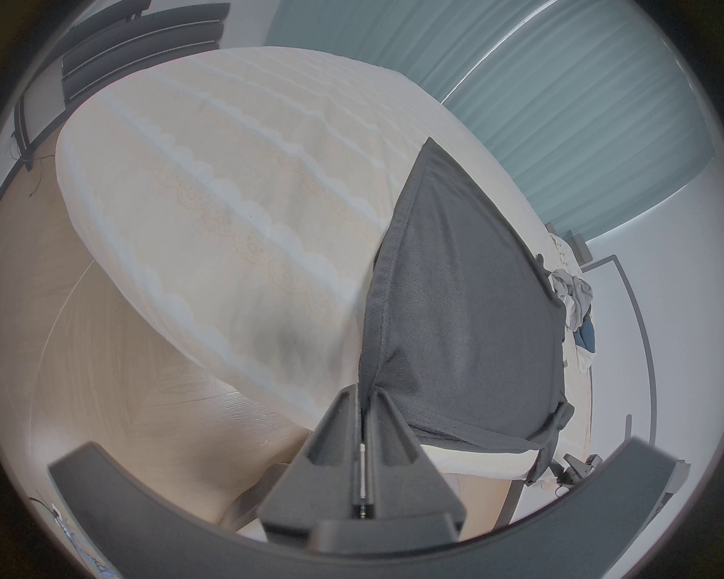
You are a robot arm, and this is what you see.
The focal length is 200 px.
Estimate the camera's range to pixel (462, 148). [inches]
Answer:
It's about 18.8 in away.
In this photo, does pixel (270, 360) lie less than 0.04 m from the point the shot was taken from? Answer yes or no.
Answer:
No
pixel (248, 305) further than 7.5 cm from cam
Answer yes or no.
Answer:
Yes
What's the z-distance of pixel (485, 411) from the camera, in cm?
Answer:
That's 16.0 cm.
